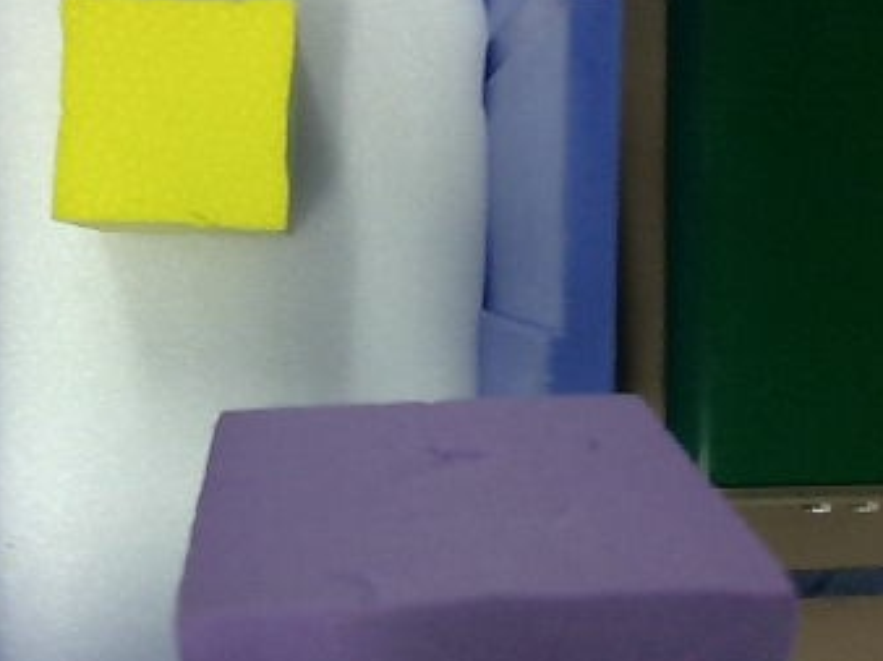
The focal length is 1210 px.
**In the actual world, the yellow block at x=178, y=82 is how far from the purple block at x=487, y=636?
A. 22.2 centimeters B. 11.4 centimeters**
A

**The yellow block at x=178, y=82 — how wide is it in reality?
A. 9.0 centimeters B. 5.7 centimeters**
B

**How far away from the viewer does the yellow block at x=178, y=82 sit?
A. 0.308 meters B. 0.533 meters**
A

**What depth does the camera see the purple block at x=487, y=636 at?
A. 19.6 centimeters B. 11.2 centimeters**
B

